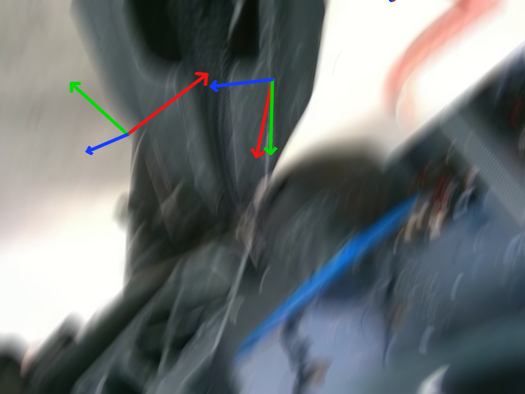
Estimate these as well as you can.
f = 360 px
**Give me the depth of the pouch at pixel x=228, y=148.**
Approx. 7.0 cm.

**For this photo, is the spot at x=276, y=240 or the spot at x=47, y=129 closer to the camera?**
The spot at x=47, y=129.

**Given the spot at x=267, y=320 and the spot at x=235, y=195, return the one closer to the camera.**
The spot at x=235, y=195.

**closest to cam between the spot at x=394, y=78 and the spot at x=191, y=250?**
The spot at x=191, y=250.

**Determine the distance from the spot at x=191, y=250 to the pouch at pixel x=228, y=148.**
Approx. 3.4 cm.

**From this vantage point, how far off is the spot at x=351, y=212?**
Approx. 39.0 cm.

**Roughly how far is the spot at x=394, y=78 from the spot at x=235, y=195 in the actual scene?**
Approx. 33.2 cm.

